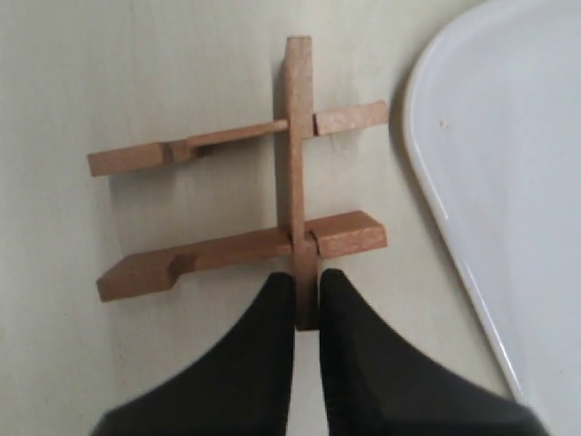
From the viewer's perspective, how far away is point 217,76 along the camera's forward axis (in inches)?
5.30

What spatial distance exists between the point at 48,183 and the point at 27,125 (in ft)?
0.058

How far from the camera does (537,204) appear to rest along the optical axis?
0.481 feet

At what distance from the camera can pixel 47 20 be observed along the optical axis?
12.9 centimetres

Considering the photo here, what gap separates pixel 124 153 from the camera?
0.115 metres

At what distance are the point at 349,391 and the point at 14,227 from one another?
11.1 cm

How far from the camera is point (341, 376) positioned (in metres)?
0.085

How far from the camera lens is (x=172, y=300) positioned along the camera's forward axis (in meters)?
0.140

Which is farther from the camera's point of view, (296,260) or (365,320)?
(296,260)

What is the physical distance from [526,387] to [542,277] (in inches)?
1.43

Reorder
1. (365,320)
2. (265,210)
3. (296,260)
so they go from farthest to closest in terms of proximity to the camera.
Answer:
(265,210), (296,260), (365,320)

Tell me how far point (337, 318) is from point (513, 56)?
10.5cm

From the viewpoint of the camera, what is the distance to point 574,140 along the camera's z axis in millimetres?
146

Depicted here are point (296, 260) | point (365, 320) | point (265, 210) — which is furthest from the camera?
point (265, 210)

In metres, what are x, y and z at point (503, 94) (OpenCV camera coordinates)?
(0.067, -0.033, 0.142)

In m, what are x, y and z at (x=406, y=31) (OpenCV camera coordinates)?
(0.036, -0.052, 0.138)

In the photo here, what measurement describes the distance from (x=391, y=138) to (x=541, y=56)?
0.177 ft

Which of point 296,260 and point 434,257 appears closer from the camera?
point 296,260

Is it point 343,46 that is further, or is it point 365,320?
point 343,46

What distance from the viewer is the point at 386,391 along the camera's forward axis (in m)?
0.062

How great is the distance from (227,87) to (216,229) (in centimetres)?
4.3

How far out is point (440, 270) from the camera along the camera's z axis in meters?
0.147

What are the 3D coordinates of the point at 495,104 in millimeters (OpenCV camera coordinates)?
(65, -30, 142)
